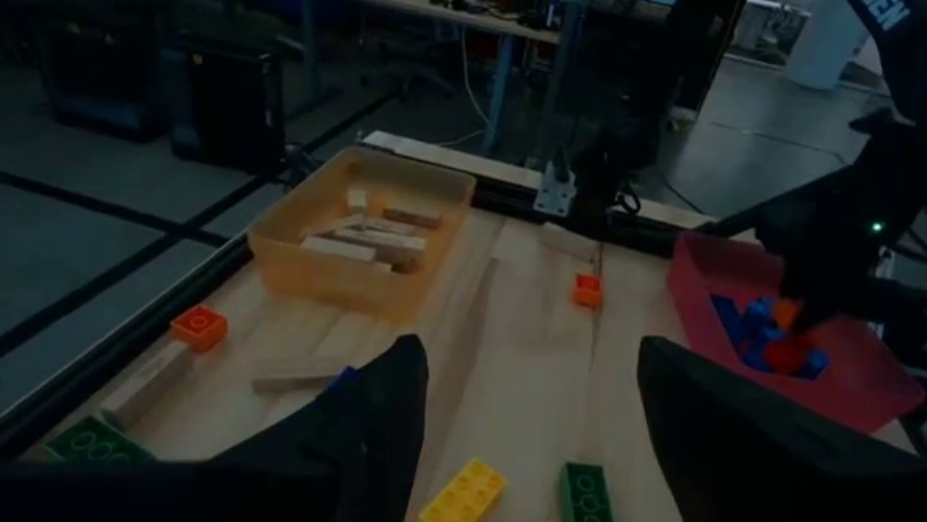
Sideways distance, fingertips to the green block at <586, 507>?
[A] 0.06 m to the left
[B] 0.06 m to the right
[B]
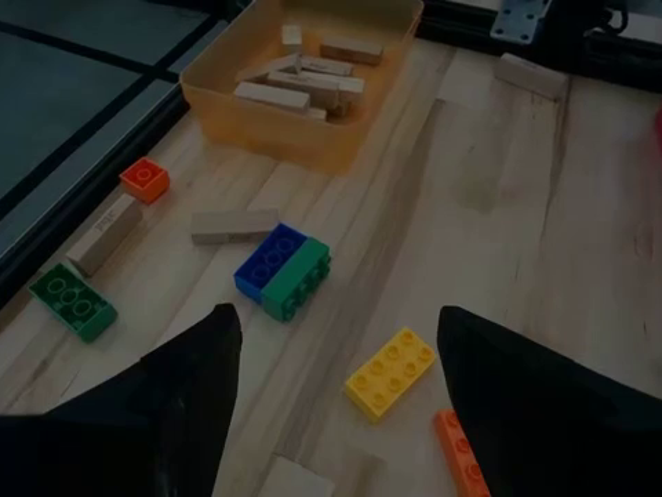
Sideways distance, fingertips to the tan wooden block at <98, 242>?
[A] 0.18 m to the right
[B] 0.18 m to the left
[B]
